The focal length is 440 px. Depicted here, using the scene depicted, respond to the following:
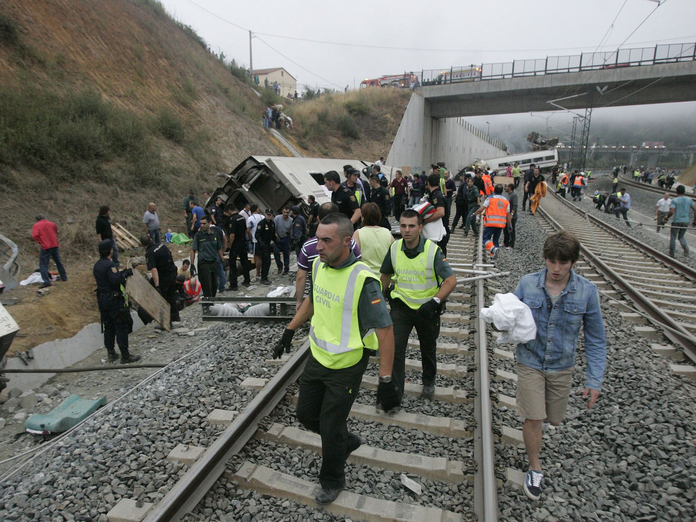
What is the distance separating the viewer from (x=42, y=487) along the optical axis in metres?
3.24

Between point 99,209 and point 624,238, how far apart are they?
51.3ft

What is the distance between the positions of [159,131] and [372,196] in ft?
51.6

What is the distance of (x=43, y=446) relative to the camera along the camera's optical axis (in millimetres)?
4277

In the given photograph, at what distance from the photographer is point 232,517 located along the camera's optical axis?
3.01m

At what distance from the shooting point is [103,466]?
135 inches

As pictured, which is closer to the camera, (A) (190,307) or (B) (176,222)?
(A) (190,307)

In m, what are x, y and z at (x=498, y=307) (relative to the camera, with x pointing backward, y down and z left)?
(-3.01, 0.32, -1.03)

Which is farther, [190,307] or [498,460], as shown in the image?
[190,307]

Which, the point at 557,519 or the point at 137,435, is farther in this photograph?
the point at 137,435

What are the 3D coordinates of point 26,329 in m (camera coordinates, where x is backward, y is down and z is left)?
(-8.05, 1.27, 5.95)

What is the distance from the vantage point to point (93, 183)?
14952mm

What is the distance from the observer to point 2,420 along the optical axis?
5262mm

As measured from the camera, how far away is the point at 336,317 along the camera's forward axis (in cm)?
297

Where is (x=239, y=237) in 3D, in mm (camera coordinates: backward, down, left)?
(-9924, -539, 2477)

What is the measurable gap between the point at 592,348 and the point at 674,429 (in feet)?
5.22

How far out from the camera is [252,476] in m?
3.27

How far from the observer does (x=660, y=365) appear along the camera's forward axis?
5.18m

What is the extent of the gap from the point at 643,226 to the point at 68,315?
20.9 metres

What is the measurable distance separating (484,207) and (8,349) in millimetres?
8976

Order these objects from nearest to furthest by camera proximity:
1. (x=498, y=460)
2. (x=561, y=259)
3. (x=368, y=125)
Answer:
(x=561, y=259), (x=498, y=460), (x=368, y=125)

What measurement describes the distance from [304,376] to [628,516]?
7.90 feet

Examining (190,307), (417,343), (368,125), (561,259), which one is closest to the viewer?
(561,259)
